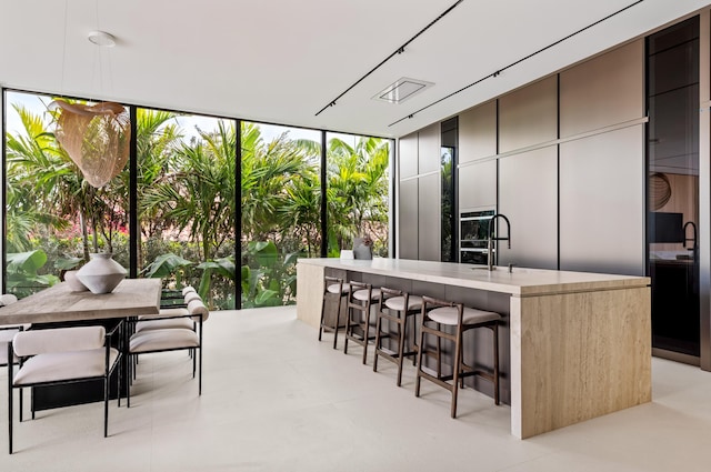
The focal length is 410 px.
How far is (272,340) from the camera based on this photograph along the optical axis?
452 cm

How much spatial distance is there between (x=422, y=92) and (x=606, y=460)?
4.38m

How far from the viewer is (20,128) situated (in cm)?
514

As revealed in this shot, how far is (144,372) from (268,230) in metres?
3.36

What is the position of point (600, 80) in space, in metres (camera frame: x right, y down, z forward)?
(2.50, -1.59, 4.21)

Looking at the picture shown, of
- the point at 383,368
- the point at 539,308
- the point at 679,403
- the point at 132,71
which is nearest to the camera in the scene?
the point at 539,308

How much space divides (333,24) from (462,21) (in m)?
1.12

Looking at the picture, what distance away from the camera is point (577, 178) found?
443 cm

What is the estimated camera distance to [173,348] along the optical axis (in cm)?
283

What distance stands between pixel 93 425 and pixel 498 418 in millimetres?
2449

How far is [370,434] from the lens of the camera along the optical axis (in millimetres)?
2336

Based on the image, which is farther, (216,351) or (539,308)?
(216,351)

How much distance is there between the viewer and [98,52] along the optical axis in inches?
158

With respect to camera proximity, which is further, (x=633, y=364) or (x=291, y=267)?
(x=291, y=267)

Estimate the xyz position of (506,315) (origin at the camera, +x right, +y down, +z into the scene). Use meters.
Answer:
(1.01, 0.54, 2.77)

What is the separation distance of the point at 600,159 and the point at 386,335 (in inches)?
111

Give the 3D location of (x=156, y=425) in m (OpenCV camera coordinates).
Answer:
(-1.19, 1.13, 2.46)

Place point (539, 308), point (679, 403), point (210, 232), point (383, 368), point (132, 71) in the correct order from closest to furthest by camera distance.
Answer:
point (539, 308)
point (679, 403)
point (383, 368)
point (132, 71)
point (210, 232)

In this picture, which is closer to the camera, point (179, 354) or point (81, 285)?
point (81, 285)

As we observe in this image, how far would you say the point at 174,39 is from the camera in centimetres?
380

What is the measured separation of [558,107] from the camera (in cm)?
467

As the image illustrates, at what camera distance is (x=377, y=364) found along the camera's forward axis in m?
3.55

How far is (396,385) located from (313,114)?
14.3ft
